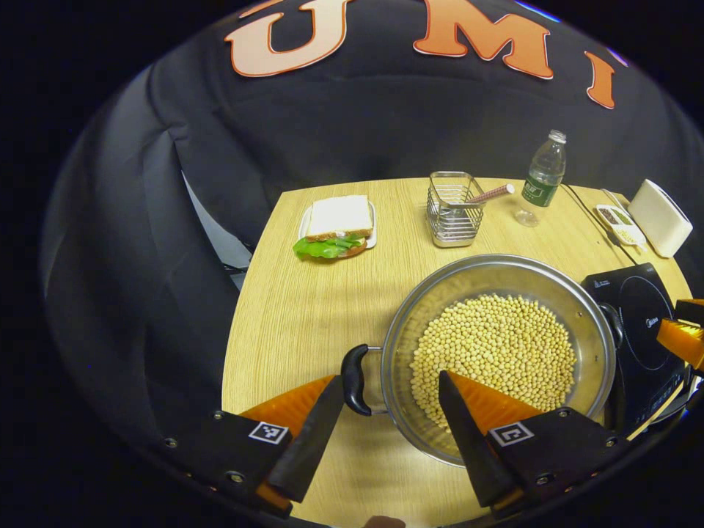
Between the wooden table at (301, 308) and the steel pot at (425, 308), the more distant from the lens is the wooden table.
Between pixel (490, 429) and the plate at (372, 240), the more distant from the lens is the plate at (372, 240).
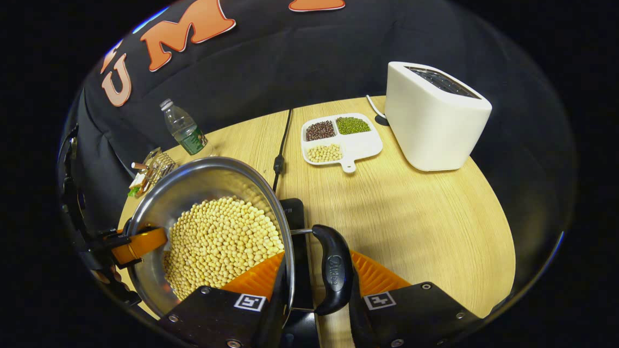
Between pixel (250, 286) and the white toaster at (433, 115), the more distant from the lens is the white toaster at (433, 115).
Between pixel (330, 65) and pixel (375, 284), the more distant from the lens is pixel (330, 65).
